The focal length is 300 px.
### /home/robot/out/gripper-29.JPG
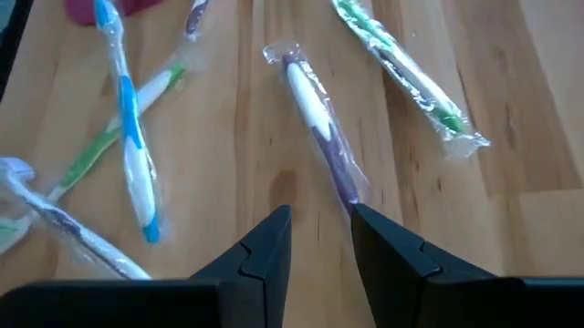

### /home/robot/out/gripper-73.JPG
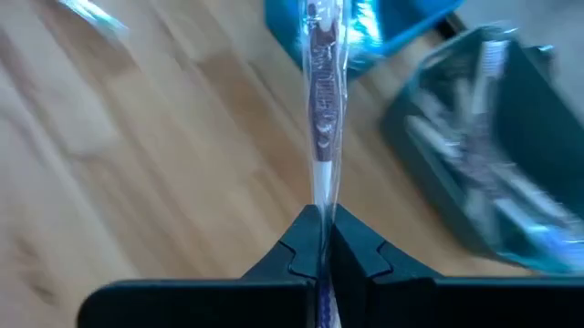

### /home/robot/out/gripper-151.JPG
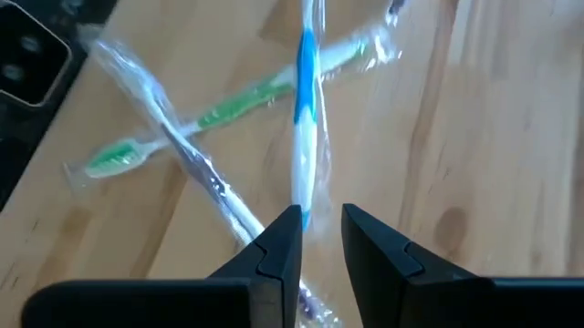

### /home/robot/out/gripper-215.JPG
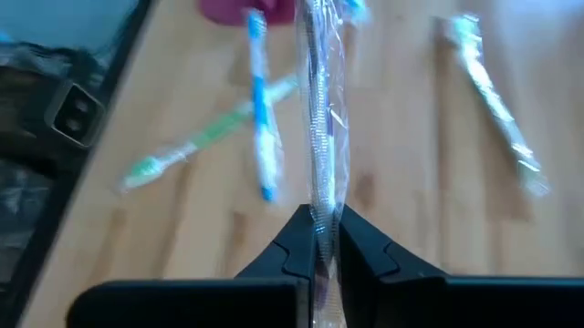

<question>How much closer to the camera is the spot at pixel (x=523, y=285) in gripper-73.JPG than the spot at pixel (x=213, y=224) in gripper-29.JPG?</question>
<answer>14.1 centimetres</answer>
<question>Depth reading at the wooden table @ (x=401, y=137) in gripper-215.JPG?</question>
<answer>approx. 28.4 centimetres</answer>
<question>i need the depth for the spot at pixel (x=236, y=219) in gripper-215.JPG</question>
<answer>approx. 24.9 centimetres</answer>
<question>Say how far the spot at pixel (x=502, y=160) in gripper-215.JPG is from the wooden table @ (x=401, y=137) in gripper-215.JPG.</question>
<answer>approx. 9.9 centimetres</answer>
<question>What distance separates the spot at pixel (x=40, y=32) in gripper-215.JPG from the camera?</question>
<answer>approx. 30.7 centimetres</answer>
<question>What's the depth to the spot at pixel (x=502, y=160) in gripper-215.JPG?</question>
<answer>approx. 27.9 centimetres</answer>
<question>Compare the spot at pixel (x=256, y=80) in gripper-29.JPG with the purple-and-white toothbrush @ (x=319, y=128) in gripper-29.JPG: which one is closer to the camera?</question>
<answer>the purple-and-white toothbrush @ (x=319, y=128) in gripper-29.JPG</answer>
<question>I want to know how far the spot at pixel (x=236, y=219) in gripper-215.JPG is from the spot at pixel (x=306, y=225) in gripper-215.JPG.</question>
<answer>approx. 17.6 centimetres</answer>
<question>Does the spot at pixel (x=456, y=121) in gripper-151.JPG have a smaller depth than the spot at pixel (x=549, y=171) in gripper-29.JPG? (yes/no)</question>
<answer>no</answer>
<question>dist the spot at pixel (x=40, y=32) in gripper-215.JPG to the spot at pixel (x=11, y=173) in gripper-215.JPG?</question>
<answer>approx. 15.7 centimetres</answer>
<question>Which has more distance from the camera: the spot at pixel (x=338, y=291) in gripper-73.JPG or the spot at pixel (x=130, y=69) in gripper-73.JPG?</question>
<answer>the spot at pixel (x=130, y=69) in gripper-73.JPG</answer>
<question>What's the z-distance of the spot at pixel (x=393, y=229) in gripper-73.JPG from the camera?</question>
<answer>approx. 27.3 centimetres</answer>
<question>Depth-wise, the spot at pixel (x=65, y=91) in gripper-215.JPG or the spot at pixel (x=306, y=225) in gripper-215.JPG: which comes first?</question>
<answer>the spot at pixel (x=306, y=225) in gripper-215.JPG</answer>
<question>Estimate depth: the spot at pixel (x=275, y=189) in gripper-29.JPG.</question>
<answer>approx. 17.5 centimetres</answer>
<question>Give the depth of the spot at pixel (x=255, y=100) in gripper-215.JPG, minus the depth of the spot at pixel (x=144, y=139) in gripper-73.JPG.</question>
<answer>3.7 centimetres</answer>
